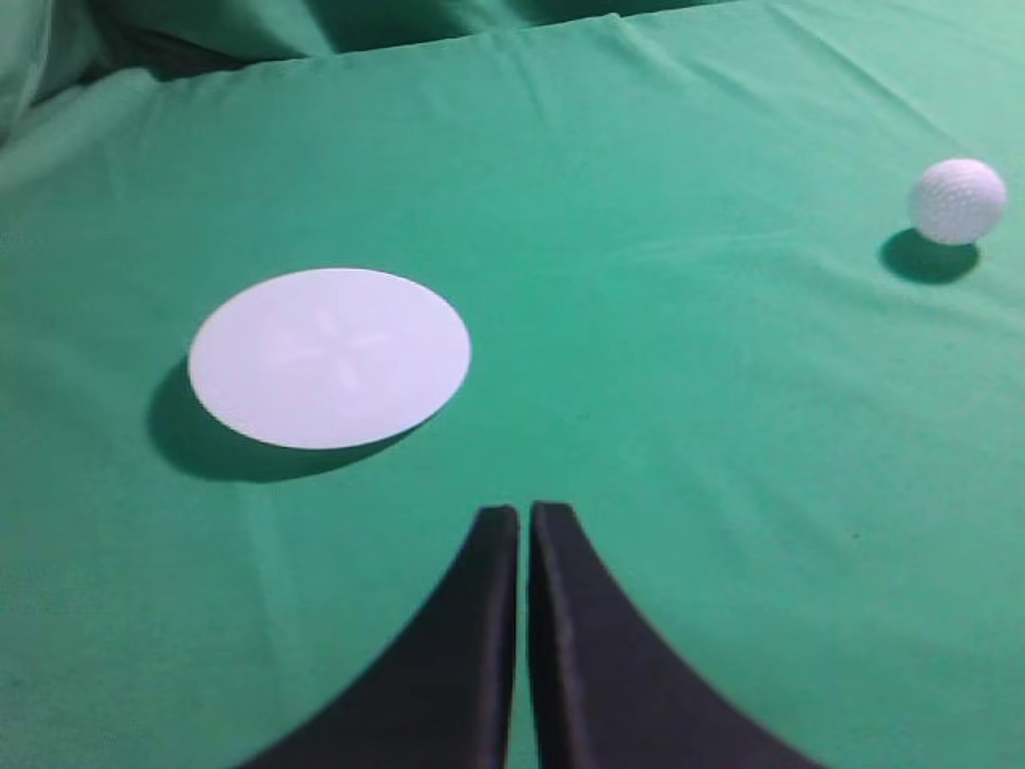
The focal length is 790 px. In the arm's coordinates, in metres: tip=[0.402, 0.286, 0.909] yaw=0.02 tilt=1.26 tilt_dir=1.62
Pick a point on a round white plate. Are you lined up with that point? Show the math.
Round white plate: pixel (322, 359)
Where the gripper would land if lowered straight down: below the image
Error right in the image ≈ -0.095 m
Error up in the image ≈ 0.188 m
Image right, in the arm's axes = (cos(yaw), sin(yaw)) = (cos(0.02), sin(0.02)) = (1.000, 0.020)
Image up, in the arm's axes = (-sin(yaw), cos(yaw)) = (-0.020, 1.000)
Move = error right * image right + error up * image up = -0.095 * (1.000, 0.020) + 0.188 * (-0.020, 1.000) = (-0.099, 0.186) m
Target = tip + move = (0.402, 0.286) + (-0.099, 0.186) = (0.303, 0.472) m
Length of the move = sqrt((-0.099)^2 + 0.186^2) = 0.211 m
Lined up (within 0.02 m)? 0.211 >= 0.02, so no
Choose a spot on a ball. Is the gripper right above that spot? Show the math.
Ball: pixel (958, 199)
Where the gripper would land if lowered straight down: below the image
Error right in the image ≈ 0.186 m
Error up in the image ≈ 0.246 m
Image right, in the arm's axes = (cos(yaw), sin(yaw)) = (cos(0.02), sin(0.02)) = (1.000, 0.020)
Image up, in the arm's axes = (-sin(yaw), cos(yaw)) = (-0.020, 1.000)
Move = error right * image right + error up * image up = 0.186 * (1.000, 0.020) + 0.246 * (-0.020, 1.000) = (0.181, 0.250) m
Target = tip + move = (0.402, 0.286) + (0.181, 0.250) = (0.583, 0.536) m
Length of the move = sqrt(0.181^2 + 0.250^2) = 0.309 m
Lined up (within 0.02 m)? 0.309 >= 0.02, so no
